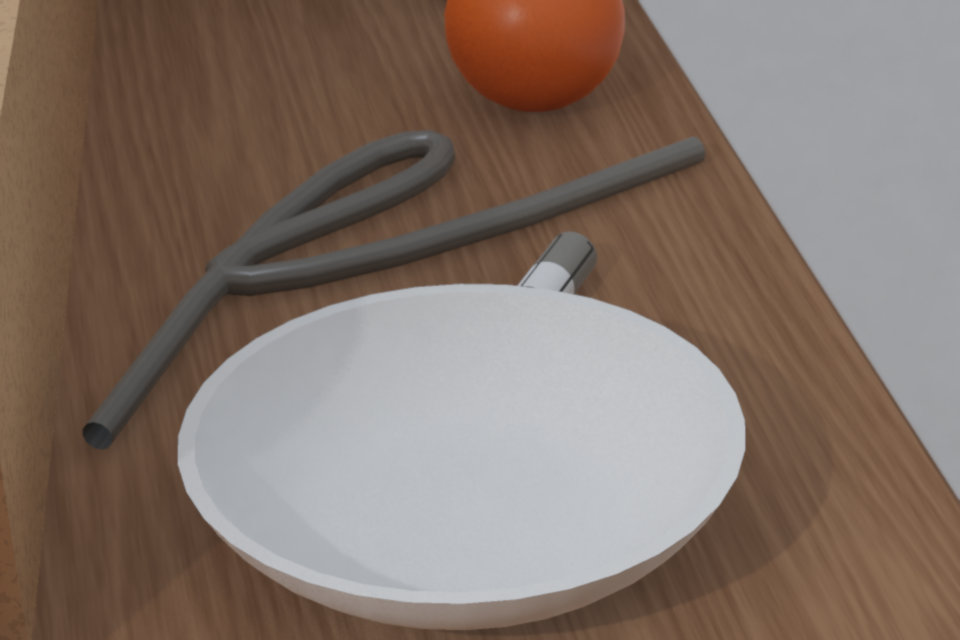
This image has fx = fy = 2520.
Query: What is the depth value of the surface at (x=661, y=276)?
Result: Around 538 mm.
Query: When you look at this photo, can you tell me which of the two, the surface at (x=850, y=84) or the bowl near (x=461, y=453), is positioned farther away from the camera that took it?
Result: The surface at (x=850, y=84) is further away.
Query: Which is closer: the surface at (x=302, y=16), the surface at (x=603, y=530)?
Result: The surface at (x=603, y=530) sits closer.
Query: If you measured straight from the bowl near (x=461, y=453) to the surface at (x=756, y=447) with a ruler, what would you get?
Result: Best guess: 57 mm.
